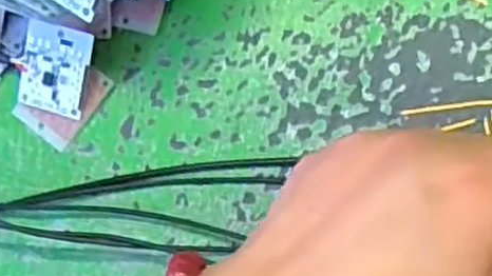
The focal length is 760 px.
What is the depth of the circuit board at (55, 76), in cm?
27.5
